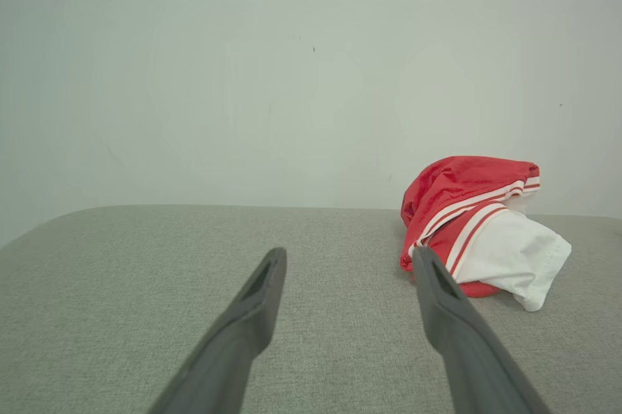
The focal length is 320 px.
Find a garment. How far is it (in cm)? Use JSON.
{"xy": [500, 251], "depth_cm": 29.7}
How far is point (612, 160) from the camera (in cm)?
75.2
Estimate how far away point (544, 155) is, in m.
0.730
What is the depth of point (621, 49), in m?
0.639
